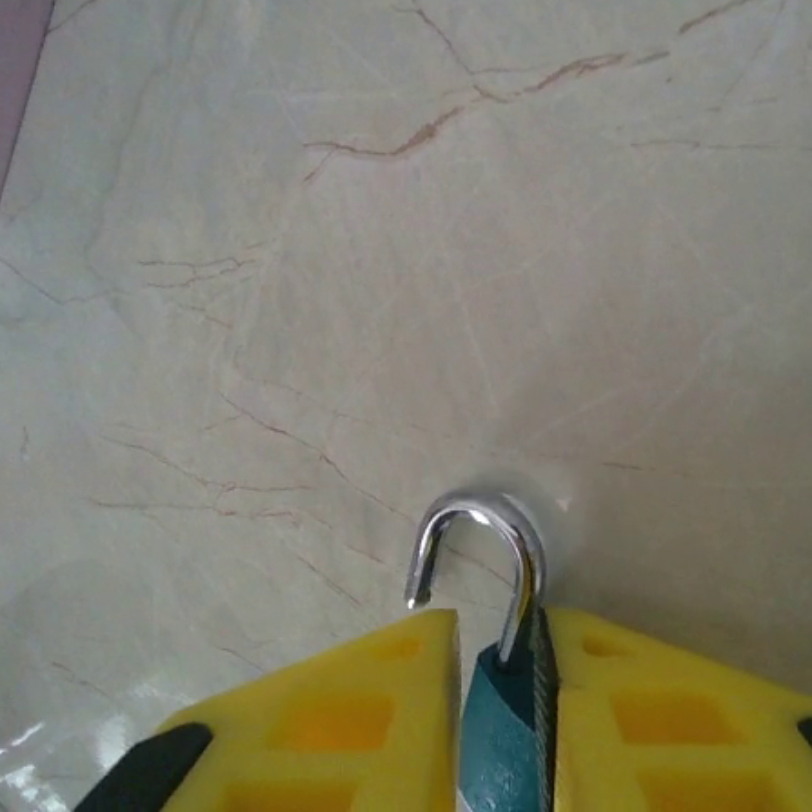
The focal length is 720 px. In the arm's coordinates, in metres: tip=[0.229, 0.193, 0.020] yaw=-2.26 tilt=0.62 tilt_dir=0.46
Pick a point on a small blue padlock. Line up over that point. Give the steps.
Small blue padlock: at (509, 707)
Where the gripper would land: (527, 621)
Error right in the picture ~ 0.000 m
Error up in the picture ~ -0.010 m
Picture right, in the arm's axes = (cos(yaw), sin(yaw)) = (cos(-2.26), sin(-2.26)) = (-0.636, -0.772)
Picture up, in the arm's axes = (-sin(yaw), cos(yaw)) = (0.772, -0.636)
Move = error right * picture right + error up * picture up = 0.000 * (-0.636, -0.772) + (-0.010) * (0.772, -0.636) = (-0.008, 0.006) m
Goal = tip + move = (0.229, 0.193) + (-0.008, 0.006) = (0.221, 0.199) m
Length of the move = sqrt((-0.008)**2 + 0.006**2) = 0.010 m
Lined up already (within 0.02 m)? 0.010 < 0.02, so yes
